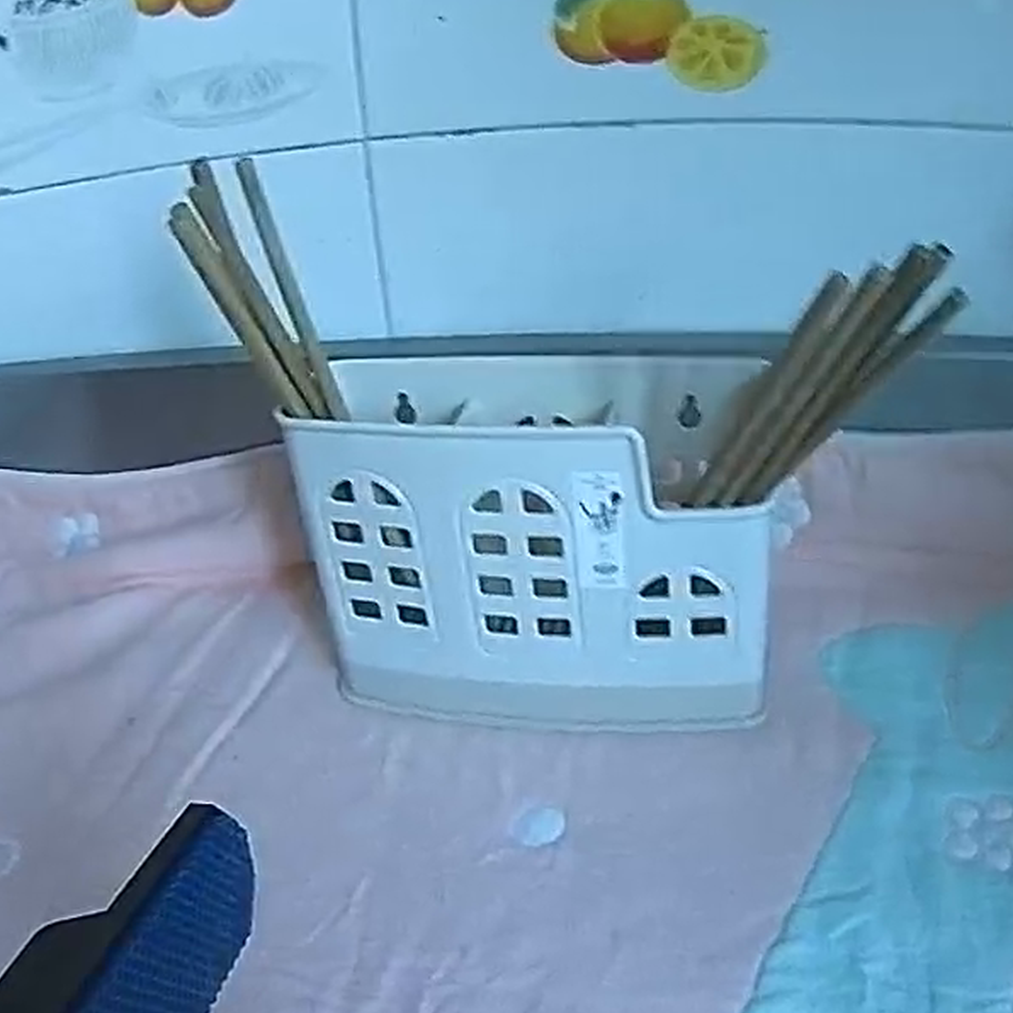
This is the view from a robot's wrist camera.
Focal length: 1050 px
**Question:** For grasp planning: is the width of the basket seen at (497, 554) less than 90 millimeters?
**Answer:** No

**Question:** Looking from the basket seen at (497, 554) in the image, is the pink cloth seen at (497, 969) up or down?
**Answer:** Down

